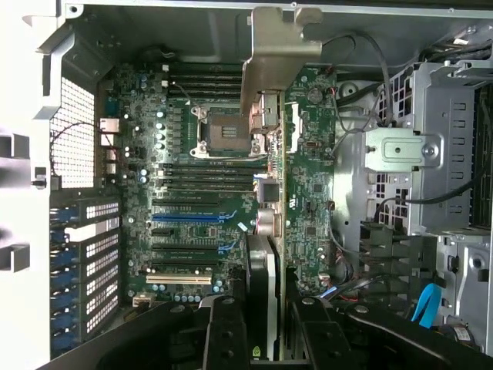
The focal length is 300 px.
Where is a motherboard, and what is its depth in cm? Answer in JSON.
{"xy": [194, 165], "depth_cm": 40.8}
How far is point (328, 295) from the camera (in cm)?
31.9
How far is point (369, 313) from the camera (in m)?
0.099
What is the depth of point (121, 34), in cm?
32.5
